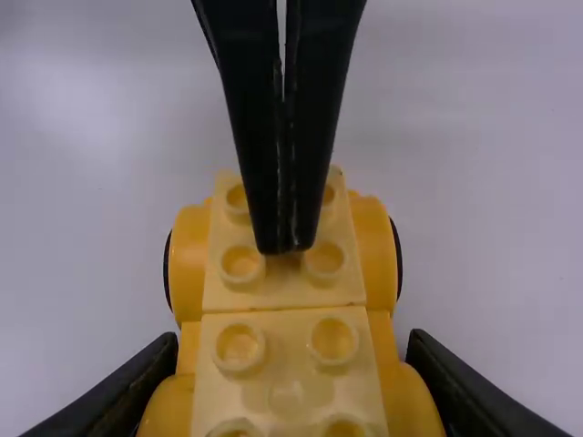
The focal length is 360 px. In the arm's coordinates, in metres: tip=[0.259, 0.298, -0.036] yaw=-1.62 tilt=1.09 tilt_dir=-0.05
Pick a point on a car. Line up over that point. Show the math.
Car: pixel (283, 373)
Spot straight below the gripper: (295, 353)
Error right in the picture ≈ -0.001 m
Error up in the picture ≈ -0.014 m
Picture right, in the arm's axes = (cos(yaw), sin(yaw)) = (cos(-1.62), sin(-1.62)) = (-0.049, -0.999)
Picture up, in the arm's axes = (-sin(yaw), cos(yaw)) = (0.999, -0.049)
Move = error right × picture right + error up × picture up = -0.001 × (-0.049, -0.999) + (-0.014) × (0.999, -0.049) = (-0.014, 0.002) m
Goal = tip + move = (0.259, 0.298) + (-0.014, 0.002) = (0.245, 0.300) m
Length of the move = √((-0.014)² + 0.002²) = 0.014 m
Lined up before the move (within 0.02 m)? 0.014 < 0.02, so yes
